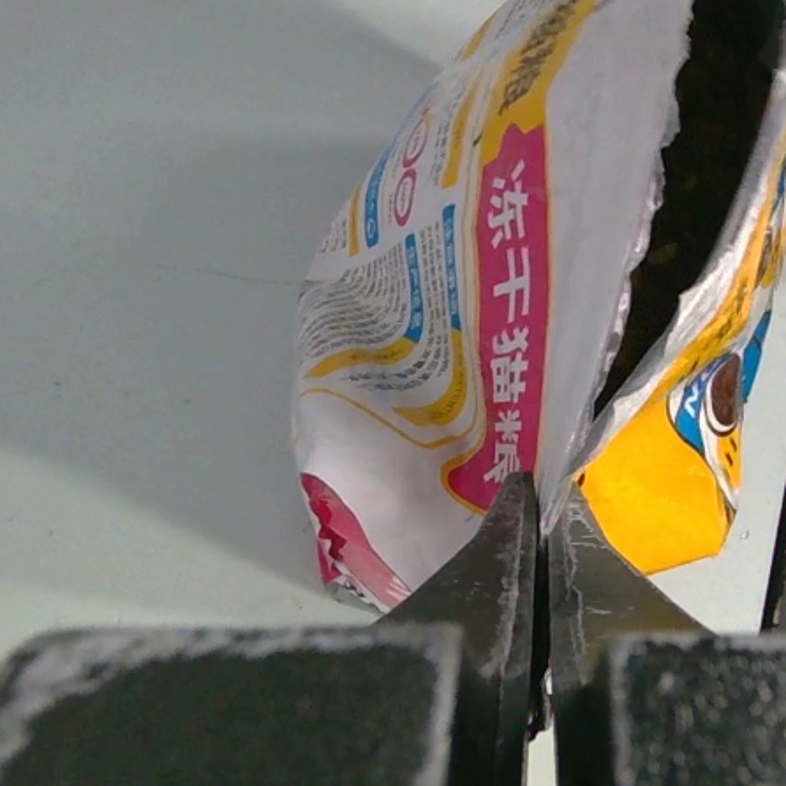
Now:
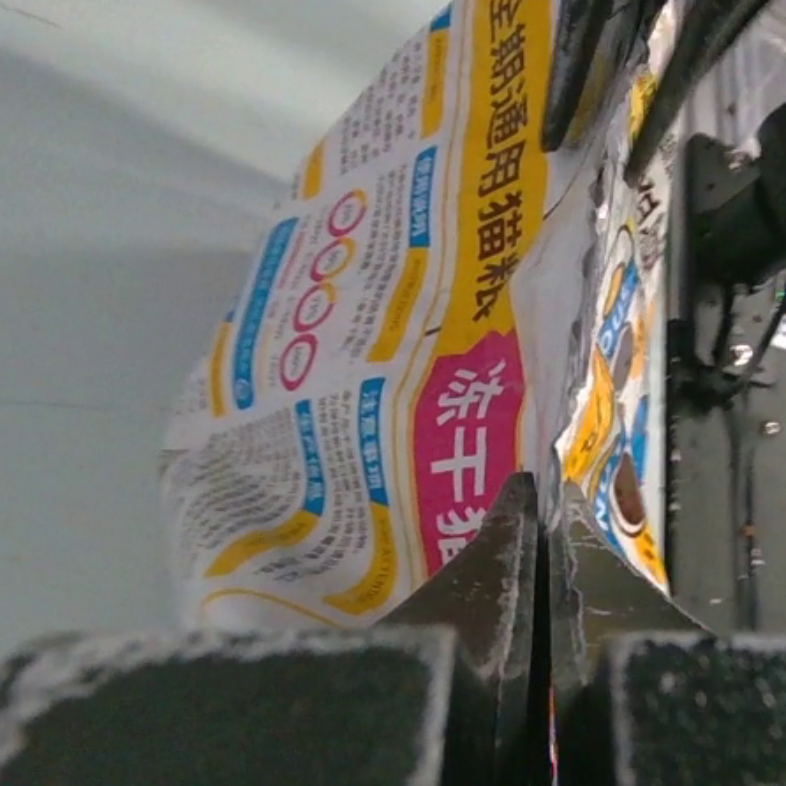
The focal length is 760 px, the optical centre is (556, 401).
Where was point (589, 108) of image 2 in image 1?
out of view
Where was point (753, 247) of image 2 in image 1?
out of view
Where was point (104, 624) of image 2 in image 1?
[250, 466]
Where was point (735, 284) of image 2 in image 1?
out of view
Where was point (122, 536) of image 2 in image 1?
[270, 394]
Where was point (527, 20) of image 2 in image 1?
out of view
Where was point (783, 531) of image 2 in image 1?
out of view
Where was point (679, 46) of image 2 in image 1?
moved
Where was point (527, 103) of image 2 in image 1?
out of view
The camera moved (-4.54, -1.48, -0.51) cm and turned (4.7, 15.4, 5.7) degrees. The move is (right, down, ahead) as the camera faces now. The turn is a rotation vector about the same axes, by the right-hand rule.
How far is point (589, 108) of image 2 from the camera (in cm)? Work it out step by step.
Match in image 1: out of view, so can't triangulate
Depth ≈ 17.6 cm
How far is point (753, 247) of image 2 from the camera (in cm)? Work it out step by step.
Match in image 1: out of view, so can't triangulate
Depth ≈ 50.3 cm
